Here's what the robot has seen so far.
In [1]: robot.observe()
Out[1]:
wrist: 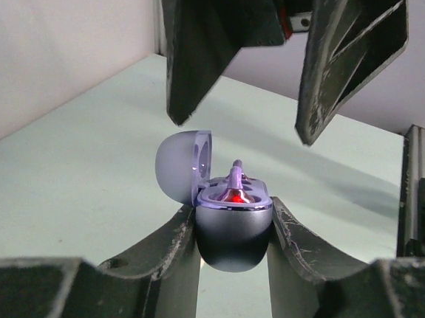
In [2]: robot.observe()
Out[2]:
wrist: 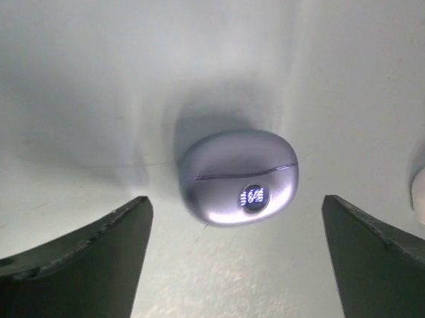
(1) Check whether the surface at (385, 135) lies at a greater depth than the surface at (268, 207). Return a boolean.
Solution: true
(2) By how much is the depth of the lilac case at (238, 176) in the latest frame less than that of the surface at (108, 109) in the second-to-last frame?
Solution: 54.9 cm
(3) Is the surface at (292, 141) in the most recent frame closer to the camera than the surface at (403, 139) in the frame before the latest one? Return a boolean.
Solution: true
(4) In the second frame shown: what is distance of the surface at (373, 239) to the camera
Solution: 9.0 cm
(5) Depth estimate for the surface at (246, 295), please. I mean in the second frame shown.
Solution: 22.9 cm
